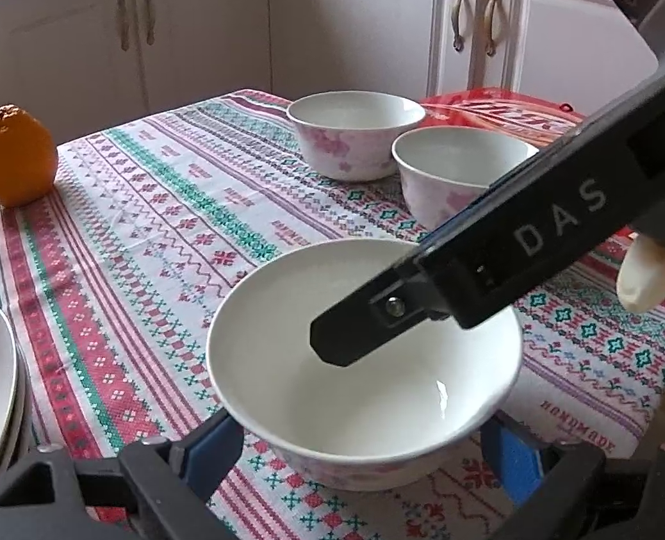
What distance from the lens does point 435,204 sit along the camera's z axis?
282 mm

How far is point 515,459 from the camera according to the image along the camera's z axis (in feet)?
0.36

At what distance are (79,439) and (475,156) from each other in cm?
31.7

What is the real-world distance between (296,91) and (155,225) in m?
0.99

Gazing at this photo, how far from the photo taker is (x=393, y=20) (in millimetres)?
889

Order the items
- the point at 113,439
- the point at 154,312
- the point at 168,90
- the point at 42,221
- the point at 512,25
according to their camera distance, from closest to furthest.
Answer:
the point at 113,439
the point at 154,312
the point at 42,221
the point at 512,25
the point at 168,90

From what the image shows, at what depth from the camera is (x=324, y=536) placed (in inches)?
6.03

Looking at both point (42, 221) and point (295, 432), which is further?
point (42, 221)

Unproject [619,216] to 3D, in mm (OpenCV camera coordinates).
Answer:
(58, -12, 84)

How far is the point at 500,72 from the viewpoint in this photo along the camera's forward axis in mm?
789

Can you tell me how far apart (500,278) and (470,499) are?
111mm

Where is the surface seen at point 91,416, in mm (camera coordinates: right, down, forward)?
(-115, 67, 197)

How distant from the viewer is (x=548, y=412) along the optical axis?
7.64 inches

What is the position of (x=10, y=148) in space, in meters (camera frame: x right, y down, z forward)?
(-0.281, -0.109, 0.338)

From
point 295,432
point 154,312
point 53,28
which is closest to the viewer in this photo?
point 295,432

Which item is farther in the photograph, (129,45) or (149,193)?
(129,45)

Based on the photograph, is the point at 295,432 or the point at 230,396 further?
the point at 295,432

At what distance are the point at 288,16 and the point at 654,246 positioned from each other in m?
1.20

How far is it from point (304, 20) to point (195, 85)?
1.043ft

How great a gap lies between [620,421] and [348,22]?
3.353 ft

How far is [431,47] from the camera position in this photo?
2.807 feet

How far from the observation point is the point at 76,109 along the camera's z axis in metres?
0.94

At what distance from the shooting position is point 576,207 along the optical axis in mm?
86
